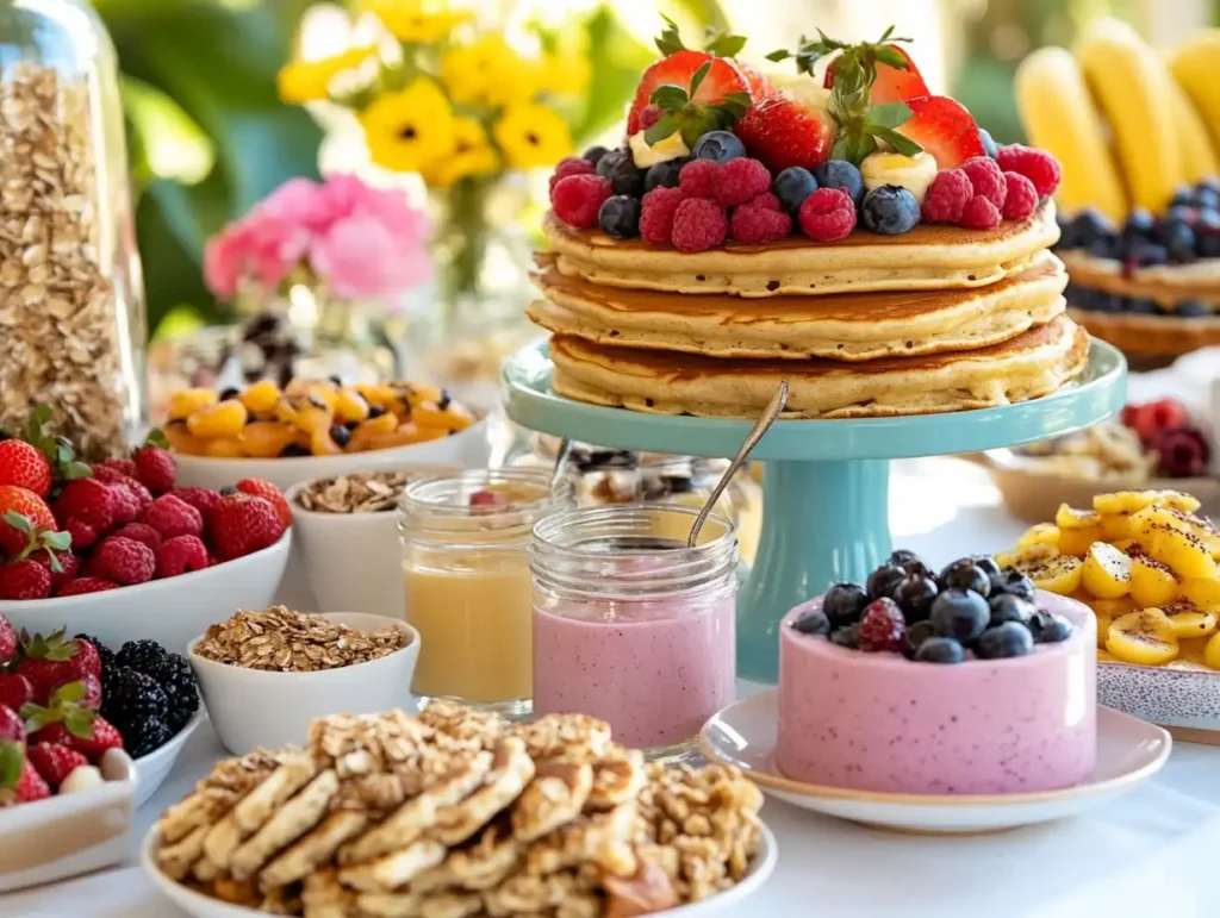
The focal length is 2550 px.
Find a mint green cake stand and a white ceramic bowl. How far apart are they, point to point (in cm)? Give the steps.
Mint green cake stand: pixel (811, 475), depth ~ 99.3 cm
White ceramic bowl: pixel (341, 464), depth ~ 106.0 cm
Difference in the image plane ~ 19.0 cm
Depth difference = 106.0 - 99.3 = 6.7 cm
Straight-line distance = sqrt(difference in the image plane**2 + depth difference**2) = sqrt(19.0**2 + 6.7**2) = 20.1 cm
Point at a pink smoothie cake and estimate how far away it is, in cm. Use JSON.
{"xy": [939, 684], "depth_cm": 79.3}
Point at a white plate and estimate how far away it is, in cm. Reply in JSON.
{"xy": [929, 810], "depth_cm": 79.5}
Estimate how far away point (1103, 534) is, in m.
0.946
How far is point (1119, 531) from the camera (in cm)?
94.1
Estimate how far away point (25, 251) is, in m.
1.030
